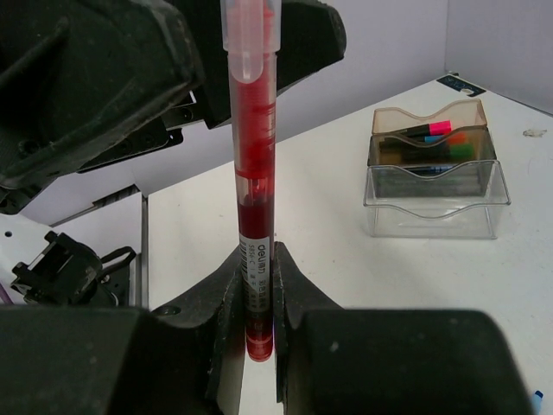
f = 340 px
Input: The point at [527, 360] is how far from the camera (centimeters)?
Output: 31.2 centimeters
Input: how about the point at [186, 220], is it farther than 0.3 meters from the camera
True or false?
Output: true
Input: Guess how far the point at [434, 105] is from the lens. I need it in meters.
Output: 0.661 meters
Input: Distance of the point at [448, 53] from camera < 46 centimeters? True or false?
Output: false
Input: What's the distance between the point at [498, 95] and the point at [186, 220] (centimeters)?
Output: 62.1 centimeters
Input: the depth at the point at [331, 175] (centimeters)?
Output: 58.9 centimeters
